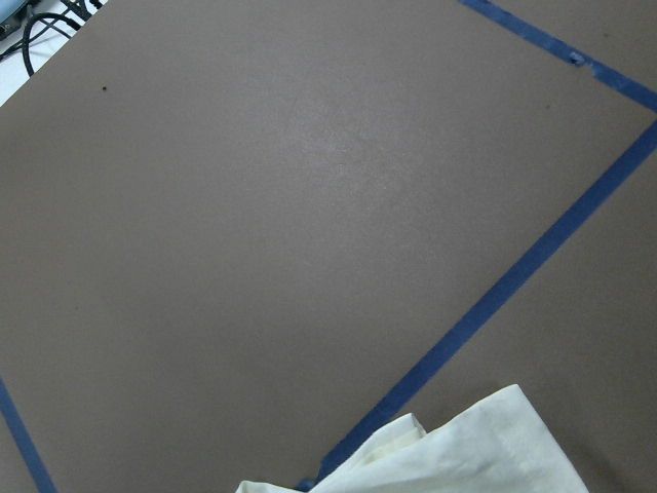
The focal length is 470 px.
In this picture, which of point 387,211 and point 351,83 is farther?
point 351,83

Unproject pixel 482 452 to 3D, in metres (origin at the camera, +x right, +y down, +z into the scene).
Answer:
(0.070, 0.095, 0.217)

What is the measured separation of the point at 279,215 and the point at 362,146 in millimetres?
67

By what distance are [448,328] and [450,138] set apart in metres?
0.112

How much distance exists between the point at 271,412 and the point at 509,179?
0.183 m

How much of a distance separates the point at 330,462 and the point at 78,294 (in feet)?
0.671

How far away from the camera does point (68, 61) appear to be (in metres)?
0.403

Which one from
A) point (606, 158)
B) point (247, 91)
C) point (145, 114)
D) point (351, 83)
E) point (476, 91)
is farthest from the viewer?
point (145, 114)

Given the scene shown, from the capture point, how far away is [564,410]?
22.0 cm

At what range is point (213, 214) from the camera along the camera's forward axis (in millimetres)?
312

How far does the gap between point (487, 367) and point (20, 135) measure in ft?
1.307

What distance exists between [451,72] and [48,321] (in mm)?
312

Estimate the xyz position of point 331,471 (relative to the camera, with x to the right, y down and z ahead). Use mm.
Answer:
(1, 115, 241)

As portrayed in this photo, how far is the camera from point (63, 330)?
317 millimetres

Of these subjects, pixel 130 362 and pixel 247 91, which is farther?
pixel 247 91

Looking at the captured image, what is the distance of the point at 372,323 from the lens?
0.259 m

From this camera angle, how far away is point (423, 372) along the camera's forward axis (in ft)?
0.797

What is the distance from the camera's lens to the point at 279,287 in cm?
28.2

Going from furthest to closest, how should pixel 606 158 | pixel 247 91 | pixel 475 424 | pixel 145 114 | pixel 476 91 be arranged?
1. pixel 145 114
2. pixel 247 91
3. pixel 476 91
4. pixel 606 158
5. pixel 475 424

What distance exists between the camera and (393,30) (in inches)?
12.42

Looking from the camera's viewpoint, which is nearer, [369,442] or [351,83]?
[369,442]

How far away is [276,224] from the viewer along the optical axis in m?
0.296

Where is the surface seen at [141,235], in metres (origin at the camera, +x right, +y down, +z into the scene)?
(-0.128, -0.006, 0.323)
